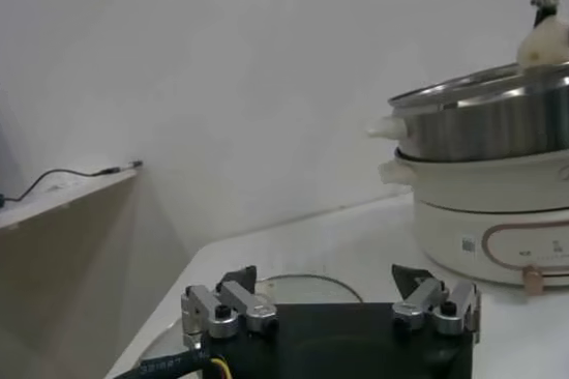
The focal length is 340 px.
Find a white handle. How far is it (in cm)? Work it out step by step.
Position in the image: (388, 127)
Edges: (367, 127), (406, 127)
Size in pixels = 406 - 367 = 39 px
True size ≈ 4.9 cm
Depth = focal length · true size / size in pixels = 340 · 4.9 / 39 = 42.7 cm
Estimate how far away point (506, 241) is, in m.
0.340
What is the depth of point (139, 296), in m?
0.839
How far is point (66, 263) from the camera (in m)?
0.822
